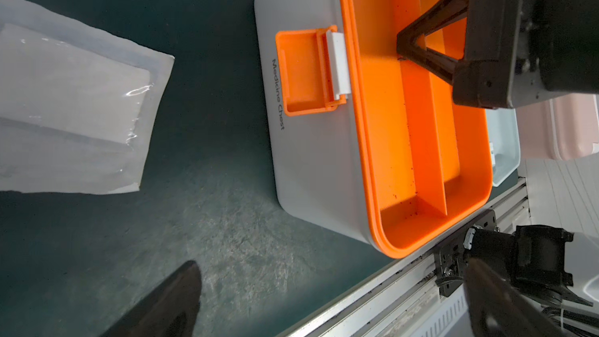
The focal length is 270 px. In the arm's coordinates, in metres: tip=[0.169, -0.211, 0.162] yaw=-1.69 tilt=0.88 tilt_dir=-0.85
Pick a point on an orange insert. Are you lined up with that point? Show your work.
Orange insert: pixel (302, 47)
Spot straight below the gripper: (212, 220)
Gap right in the image ≈ 0.010 m
Gap up in the image ≈ 0.098 m
Image right, in the arm's axes = (cos(yaw), sin(yaw)) = (cos(-1.69), sin(-1.69)) = (-0.119, -0.993)
Image up, in the arm's axes = (-sin(yaw), cos(yaw)) = (0.993, -0.119)
Move = gap right × image right + gap up × image up = 0.010 × (-0.119, -0.993) + 0.098 × (0.993, -0.119) = (0.096, -0.022) m
Goal = tip + move = (0.169, -0.211) + (0.096, -0.022) = (0.265, -0.233) m
Distance to move = √(0.096² + (-0.022)²) = 0.098 m
Lined up (within 0.02 m)? 0.098 ≥ 0.02, so no
